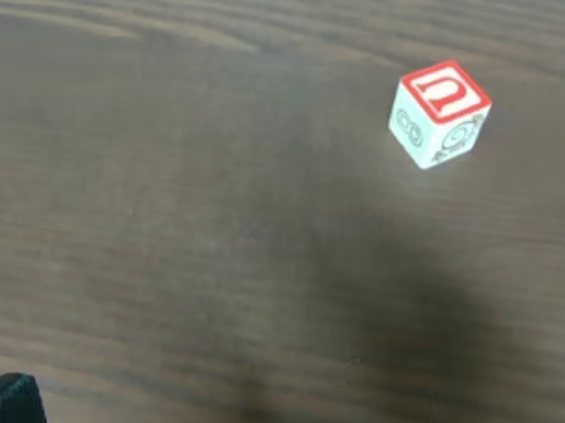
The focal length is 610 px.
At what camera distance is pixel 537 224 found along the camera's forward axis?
25.5 centimetres

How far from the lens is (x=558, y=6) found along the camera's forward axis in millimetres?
336

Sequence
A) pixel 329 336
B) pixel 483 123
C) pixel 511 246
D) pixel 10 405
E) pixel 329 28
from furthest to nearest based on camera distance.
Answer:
pixel 329 28, pixel 483 123, pixel 511 246, pixel 329 336, pixel 10 405

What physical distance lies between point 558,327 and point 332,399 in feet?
0.305

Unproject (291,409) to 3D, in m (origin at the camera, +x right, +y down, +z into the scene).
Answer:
(0.004, 0.068, 0.211)

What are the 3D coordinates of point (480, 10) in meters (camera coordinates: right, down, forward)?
(0.111, -0.113, 0.331)

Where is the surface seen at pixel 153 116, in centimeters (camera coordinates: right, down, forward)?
(-5.9, -4.4, 28.2)

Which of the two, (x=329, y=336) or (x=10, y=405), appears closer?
(x=10, y=405)

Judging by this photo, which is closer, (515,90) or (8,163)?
(8,163)

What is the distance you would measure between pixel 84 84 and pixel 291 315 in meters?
0.152

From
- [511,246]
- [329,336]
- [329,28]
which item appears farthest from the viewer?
[329,28]

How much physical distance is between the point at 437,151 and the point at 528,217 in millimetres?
48

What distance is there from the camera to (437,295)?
23.5 cm

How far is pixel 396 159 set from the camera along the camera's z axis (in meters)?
0.272

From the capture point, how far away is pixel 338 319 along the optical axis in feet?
0.752

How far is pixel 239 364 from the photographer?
0.719ft

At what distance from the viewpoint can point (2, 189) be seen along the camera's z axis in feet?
0.844

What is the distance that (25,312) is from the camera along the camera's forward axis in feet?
0.749

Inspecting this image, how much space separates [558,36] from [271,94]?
165mm

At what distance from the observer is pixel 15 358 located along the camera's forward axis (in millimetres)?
219

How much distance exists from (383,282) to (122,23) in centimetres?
19.2

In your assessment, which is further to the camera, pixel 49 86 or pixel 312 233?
pixel 49 86
